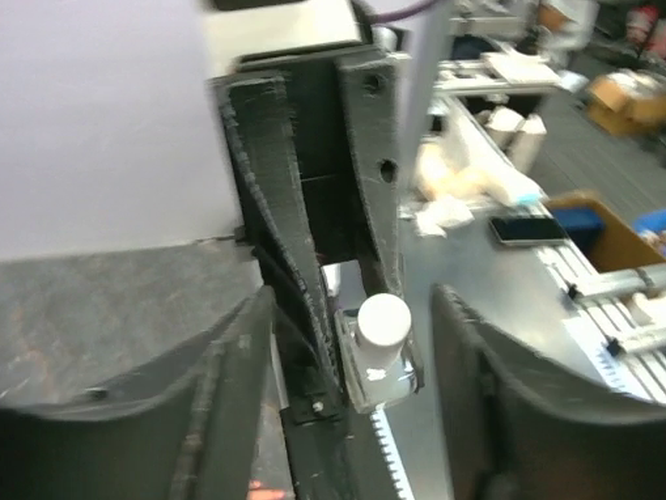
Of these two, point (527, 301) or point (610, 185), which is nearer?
point (527, 301)

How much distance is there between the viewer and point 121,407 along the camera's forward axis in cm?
6.9

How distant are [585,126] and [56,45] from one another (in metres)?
3.031

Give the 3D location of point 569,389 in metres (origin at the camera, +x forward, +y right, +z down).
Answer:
(0.076, 0.036, 0.021)

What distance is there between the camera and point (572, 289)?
84.0 cm

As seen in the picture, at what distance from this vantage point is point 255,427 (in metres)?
0.119

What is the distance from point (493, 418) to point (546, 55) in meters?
1.548

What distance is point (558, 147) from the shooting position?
276.4 cm

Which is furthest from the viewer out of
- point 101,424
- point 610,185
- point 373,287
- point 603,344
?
point 610,185

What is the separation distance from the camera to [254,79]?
0.592 feet

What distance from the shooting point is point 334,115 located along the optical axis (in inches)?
7.87

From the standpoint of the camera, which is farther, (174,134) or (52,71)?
(174,134)

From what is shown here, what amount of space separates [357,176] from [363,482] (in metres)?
0.510

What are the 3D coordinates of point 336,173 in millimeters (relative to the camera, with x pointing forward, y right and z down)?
(213, 2, -32)

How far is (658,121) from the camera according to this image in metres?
2.939

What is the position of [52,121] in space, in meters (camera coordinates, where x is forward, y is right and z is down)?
(0.713, -0.385, -0.178)

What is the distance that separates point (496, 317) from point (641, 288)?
0.907 feet

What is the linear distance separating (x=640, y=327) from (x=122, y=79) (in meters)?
0.871

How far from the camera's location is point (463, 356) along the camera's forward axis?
95 millimetres

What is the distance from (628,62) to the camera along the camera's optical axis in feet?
11.680

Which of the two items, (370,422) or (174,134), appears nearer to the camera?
(370,422)

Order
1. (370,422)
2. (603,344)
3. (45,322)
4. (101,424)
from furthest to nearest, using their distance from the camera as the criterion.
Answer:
(603,344), (45,322), (370,422), (101,424)

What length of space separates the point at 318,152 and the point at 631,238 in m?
1.591
